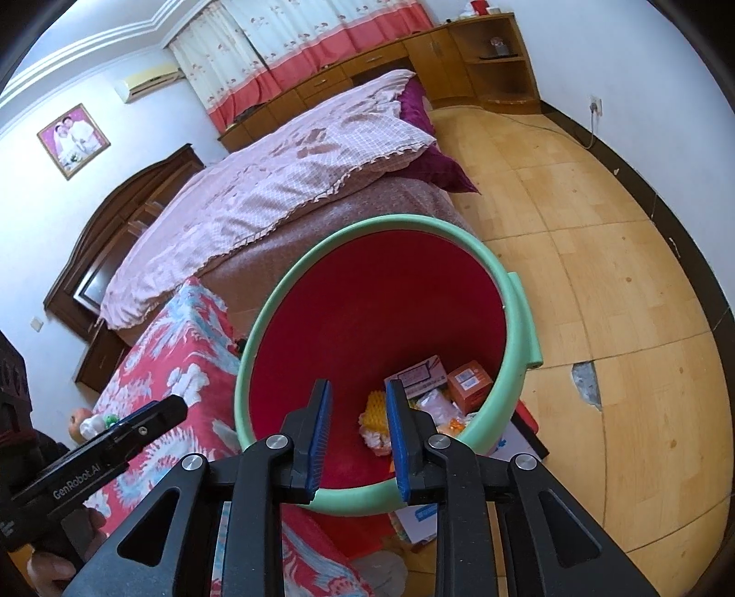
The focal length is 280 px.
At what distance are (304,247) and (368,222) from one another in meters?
0.360

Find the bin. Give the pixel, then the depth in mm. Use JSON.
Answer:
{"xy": [519, 321], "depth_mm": 149}

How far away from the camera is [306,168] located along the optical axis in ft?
1.799

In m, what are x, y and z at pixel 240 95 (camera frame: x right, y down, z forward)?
(-1.323, -2.411, 2.222)

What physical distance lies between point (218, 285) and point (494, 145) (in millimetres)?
1553

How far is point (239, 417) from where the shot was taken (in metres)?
0.205

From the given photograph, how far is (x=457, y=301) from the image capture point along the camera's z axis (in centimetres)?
28.4

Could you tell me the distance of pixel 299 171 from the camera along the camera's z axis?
56.3cm

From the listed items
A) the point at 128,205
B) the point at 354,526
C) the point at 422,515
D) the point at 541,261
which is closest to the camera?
the point at 354,526

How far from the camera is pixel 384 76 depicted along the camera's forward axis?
52.06 inches

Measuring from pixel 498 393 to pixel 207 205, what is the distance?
1.457 m

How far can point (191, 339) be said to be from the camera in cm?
28.9

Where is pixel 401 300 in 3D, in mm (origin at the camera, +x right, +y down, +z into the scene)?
(45, -16, 320)

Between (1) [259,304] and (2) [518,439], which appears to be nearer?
(2) [518,439]

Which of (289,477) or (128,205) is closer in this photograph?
(289,477)

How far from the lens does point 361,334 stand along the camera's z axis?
1.154 ft

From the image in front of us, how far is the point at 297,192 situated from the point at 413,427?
0.579m

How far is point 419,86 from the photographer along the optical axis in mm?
1522
